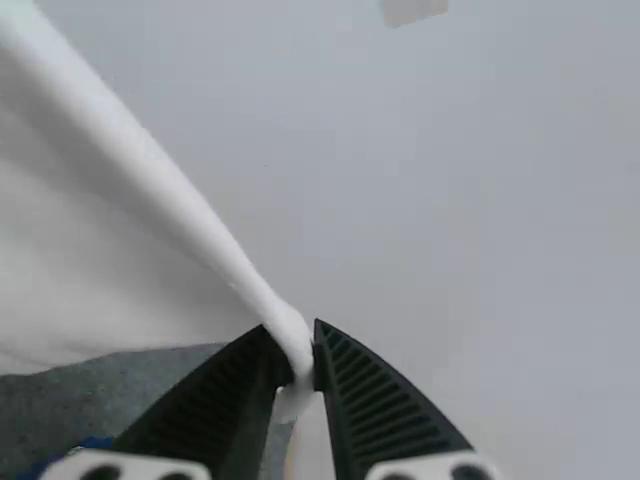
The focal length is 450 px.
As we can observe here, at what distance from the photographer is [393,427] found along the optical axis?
0.283 ft

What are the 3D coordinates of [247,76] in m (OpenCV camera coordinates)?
(-0.079, -0.157, 0.433)

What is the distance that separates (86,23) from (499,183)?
1.293 ft

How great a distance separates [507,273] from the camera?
1.390 ft

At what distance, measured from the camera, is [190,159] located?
0.47 m

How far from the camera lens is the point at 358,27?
40.6cm

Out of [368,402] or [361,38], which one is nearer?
[368,402]

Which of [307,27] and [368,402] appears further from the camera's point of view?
[307,27]

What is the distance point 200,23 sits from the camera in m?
0.41

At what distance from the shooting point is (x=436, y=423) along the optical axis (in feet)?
0.28

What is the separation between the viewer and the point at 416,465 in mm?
74

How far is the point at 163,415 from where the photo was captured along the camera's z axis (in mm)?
85

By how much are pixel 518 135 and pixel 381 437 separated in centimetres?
37.2

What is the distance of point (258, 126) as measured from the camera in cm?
45.3

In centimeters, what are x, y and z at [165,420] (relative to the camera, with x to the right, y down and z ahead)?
(-3.1, 3.4, 8.5)

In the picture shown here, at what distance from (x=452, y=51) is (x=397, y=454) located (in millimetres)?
386

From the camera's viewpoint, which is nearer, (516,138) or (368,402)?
(368,402)

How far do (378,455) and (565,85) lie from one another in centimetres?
38.9

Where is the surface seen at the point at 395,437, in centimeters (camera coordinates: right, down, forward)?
(1.2, 3.7, 8.4)

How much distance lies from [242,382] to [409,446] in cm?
3.8
